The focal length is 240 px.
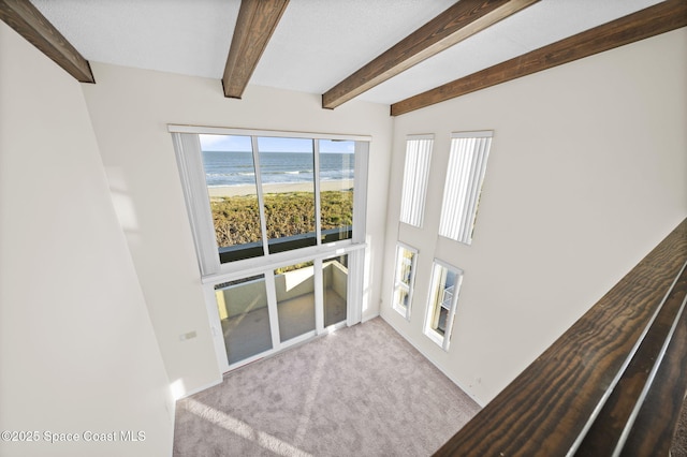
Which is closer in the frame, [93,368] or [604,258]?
[93,368]

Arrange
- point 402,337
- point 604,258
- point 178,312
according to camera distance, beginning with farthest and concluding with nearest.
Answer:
point 402,337
point 178,312
point 604,258

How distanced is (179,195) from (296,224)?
155cm

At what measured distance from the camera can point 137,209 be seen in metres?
2.50

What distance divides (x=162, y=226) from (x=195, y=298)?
0.99 m

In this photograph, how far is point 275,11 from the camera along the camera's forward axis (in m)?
1.25

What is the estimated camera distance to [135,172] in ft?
7.91

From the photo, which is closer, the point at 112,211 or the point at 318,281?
the point at 112,211

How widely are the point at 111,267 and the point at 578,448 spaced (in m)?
2.86

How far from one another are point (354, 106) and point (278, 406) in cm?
428

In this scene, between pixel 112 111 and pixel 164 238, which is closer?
pixel 112 111

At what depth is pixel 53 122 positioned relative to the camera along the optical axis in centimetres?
161

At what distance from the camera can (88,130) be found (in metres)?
2.09

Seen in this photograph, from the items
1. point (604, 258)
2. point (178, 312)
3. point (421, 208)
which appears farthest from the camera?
point (421, 208)

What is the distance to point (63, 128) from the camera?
5.63ft

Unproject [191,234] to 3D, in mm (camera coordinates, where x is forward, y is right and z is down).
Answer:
(2820, -1805, 70)

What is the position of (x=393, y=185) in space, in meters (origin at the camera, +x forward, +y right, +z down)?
(4.05, 0.85, -0.74)

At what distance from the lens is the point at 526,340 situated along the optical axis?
8.32ft

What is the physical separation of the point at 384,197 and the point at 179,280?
324cm

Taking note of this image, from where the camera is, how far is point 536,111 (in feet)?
7.31

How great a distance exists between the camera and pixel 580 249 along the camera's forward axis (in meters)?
2.09

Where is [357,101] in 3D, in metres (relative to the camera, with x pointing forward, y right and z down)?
(3.48, 0.21, -1.87)

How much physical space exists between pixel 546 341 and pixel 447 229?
1.57 m
